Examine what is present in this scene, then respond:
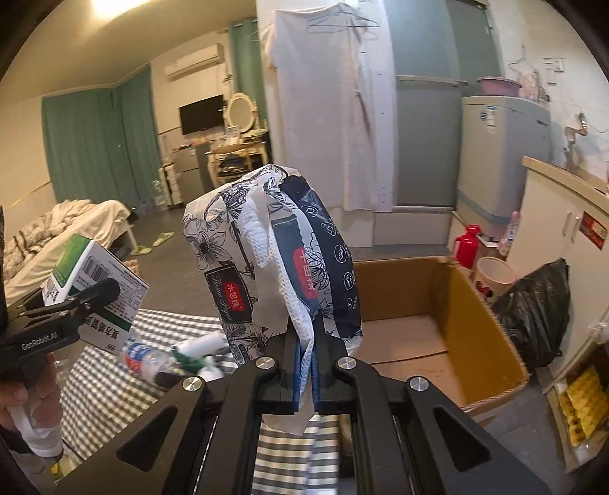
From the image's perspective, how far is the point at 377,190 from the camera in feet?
4.680

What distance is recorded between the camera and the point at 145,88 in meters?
2.364

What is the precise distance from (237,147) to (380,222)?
1.722 m

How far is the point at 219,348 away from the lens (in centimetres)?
36.9

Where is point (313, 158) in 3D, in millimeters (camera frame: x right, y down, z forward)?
(54, -567, 1294)

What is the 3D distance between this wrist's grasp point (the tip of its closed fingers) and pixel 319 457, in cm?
23.2

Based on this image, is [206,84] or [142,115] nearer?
[206,84]

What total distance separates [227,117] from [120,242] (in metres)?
1.975

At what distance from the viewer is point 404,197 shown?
1.444 metres

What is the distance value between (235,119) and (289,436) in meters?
3.137

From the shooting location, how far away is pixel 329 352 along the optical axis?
86mm

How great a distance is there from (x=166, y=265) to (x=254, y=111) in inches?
81.22

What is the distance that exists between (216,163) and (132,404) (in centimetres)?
261.9

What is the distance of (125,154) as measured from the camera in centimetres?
295.5

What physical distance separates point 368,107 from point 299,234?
1341mm

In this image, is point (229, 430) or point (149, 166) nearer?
point (229, 430)

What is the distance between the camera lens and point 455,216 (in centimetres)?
134.4

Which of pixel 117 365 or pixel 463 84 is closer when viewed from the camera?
pixel 117 365

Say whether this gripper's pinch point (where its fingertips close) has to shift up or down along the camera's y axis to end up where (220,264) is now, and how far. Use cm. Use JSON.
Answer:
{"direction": "up", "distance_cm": 3.1}

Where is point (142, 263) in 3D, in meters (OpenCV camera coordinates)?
(-1.445, 0.067, 1.746)

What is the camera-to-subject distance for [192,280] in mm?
1478

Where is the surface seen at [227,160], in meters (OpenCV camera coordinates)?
(-0.867, -1.074, 2.394)

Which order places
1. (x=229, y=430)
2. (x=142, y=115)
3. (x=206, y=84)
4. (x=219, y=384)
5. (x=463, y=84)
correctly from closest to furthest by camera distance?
(x=229, y=430) < (x=219, y=384) < (x=463, y=84) < (x=206, y=84) < (x=142, y=115)

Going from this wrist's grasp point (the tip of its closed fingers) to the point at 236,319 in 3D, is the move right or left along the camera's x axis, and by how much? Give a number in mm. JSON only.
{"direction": "left", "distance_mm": 44}

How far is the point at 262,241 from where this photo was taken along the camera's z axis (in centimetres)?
10.6

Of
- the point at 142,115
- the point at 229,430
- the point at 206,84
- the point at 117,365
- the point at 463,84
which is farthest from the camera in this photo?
the point at 142,115

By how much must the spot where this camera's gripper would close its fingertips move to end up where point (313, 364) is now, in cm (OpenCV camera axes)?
(0.2, 0.6, -4.4)
